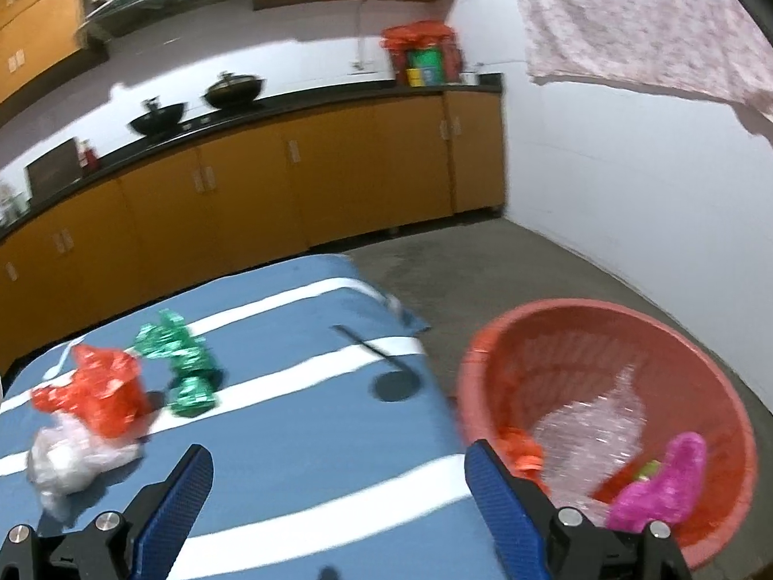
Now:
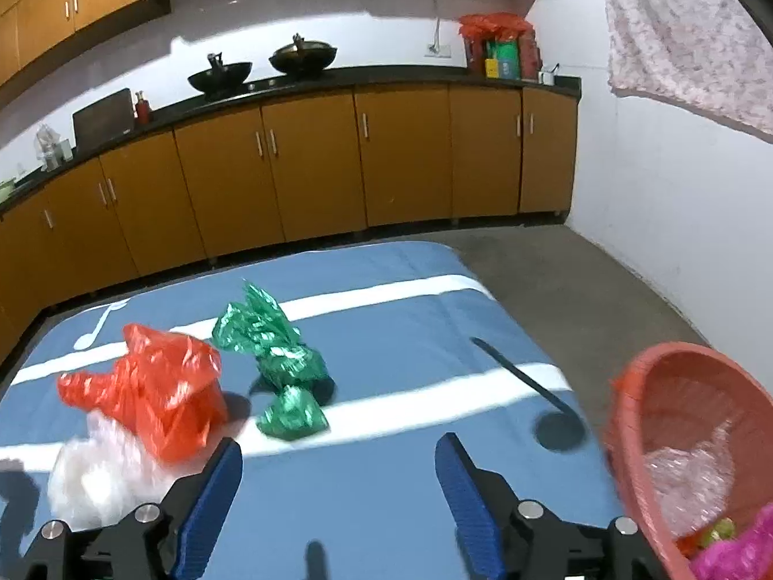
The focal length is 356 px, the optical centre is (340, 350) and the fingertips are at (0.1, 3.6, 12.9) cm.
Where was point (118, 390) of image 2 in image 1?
[72, 395]
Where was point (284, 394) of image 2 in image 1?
[184, 382]
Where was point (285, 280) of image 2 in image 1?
[202, 303]
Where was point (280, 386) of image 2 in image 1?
[182, 378]
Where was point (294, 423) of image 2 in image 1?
[191, 401]
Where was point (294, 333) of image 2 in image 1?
[194, 339]
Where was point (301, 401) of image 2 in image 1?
[197, 385]
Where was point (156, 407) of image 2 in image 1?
[96, 398]
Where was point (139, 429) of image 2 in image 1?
[86, 416]
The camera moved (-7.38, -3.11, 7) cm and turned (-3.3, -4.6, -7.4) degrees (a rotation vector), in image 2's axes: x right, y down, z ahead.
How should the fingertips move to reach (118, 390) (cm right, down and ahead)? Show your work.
Match in image 1: (72, 395)
Lens distortion: too large to triangulate
Estimated depth ≈ 19.1 cm
Right of the camera ≈ -14.0 cm
Down from the camera ≈ 2.6 cm
From the fingertips = (right, down, depth) - fingertips = (-14.0, 2.6, 19.1) - (0.1, 3.6, 12.9) = (-14.1, -1.0, 6.2) cm
Between the fingers? no
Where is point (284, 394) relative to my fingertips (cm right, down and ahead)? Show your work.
Match in image 1: (184, 382)
Lens distortion: too large to triangulate
Estimated depth ≈ 21.5 cm
Right of the camera = (x - centre x) · depth / focal length = (284 - 340) · 21.5 / 356 = -3.4 cm
Down from the camera = (y - centre y) · depth / focal length = (394 - 350) · 21.5 / 356 = 2.7 cm
From the fingertips = (right, down, depth) - fingertips = (-3.4, 2.7, 21.5) - (0.1, 3.6, 12.9) = (-3.5, -0.9, 8.6) cm
Between the fingers? no
